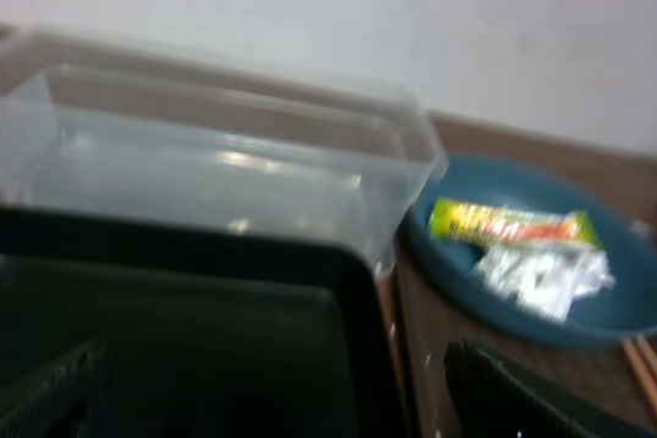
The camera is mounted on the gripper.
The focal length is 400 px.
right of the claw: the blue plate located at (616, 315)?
Yes
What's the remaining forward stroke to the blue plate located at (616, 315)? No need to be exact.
6in from the fingertips.
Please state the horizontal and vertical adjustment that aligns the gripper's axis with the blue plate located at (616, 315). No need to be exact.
The gripper should go 10in to the right and 5in down.
